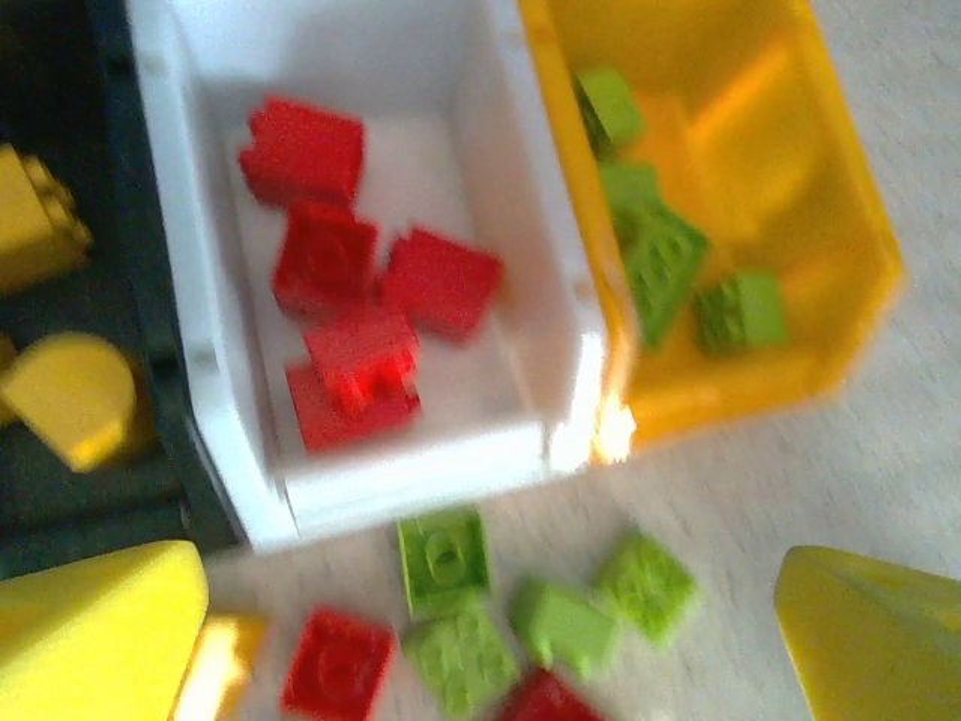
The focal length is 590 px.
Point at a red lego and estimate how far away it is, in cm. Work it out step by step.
Pixel: (346, 652)
Edge pixels: (295, 655), (382, 684)
Size in pixels = √((382 - 295)² + (684 - 655)²) = 92 px
Physical size ≈ 3.1 cm
Distance from the camera = focal length · physical size / size in pixels = 590 · 3.1 / 92 = 19.9 cm
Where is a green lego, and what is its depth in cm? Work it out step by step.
Pixel: (442, 544)
Edge pixels: (437, 514), (453, 610)
Size in pixels = √((453 - 437)² + (610 - 514)²) = 97 px
Physical size ≈ 3.4 cm
Distance from the camera = focal length · physical size / size in pixels = 590 · 3.4 / 97 = 20.7 cm
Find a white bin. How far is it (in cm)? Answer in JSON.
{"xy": [439, 78], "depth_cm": 24.3}
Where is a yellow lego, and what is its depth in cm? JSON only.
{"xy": [45, 241], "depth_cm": 19.9}
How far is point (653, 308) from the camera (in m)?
0.259
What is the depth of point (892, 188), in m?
0.317
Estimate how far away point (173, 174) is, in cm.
16.3
